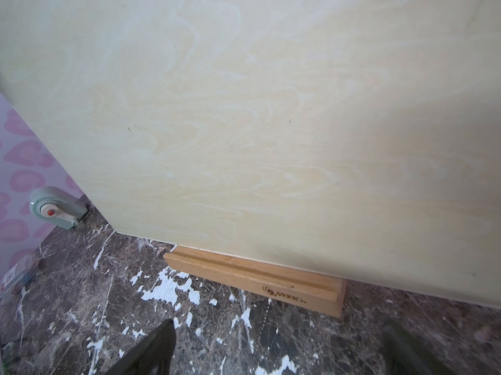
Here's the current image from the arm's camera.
<question>Estimate the distance between the camera and the pale plywood board at (x=353, y=139).
1. 2 inches 2. 3 inches 3. 5 inches 4. 4 inches</question>
<answer>4</answer>
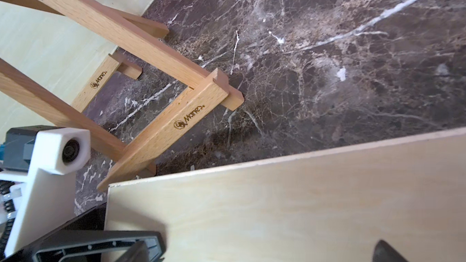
<question>Estimate the distance between the camera and the pale plywood board at (x=39, y=41).
1. 7 inches 2. 4 inches 3. 25 inches 4. 13 inches</question>
<answer>4</answer>
